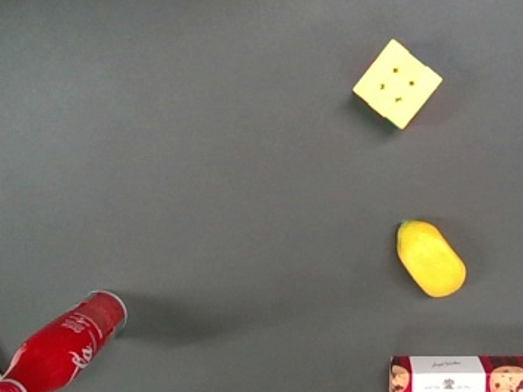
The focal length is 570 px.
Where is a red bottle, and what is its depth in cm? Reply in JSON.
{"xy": [60, 351], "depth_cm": 48.8}
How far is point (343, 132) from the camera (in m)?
0.569
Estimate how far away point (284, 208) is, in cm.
58.3
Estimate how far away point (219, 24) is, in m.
0.548
